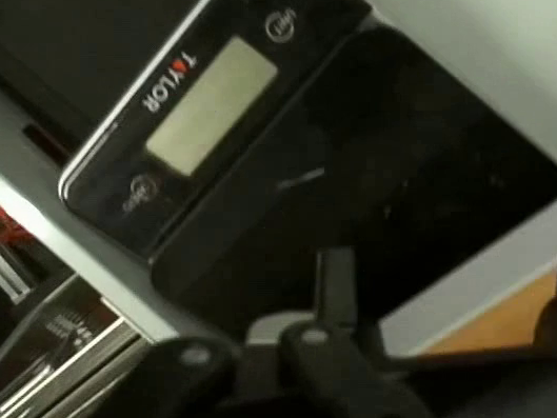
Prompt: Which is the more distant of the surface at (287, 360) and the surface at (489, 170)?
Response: surface at (489, 170)

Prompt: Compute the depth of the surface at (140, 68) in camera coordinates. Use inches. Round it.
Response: 12

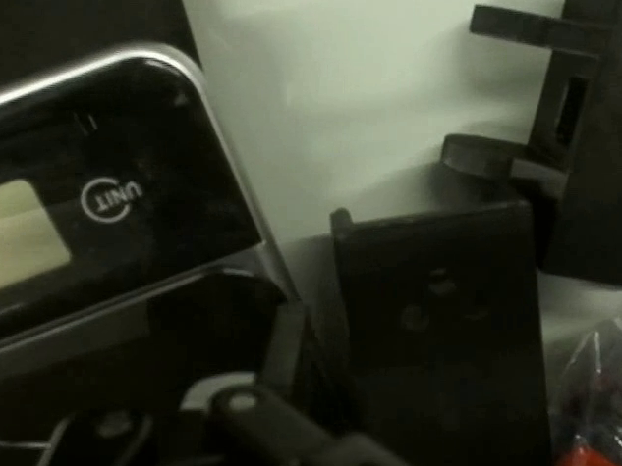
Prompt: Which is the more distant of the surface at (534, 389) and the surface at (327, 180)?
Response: surface at (327, 180)

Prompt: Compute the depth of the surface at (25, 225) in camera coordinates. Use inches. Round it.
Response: 7

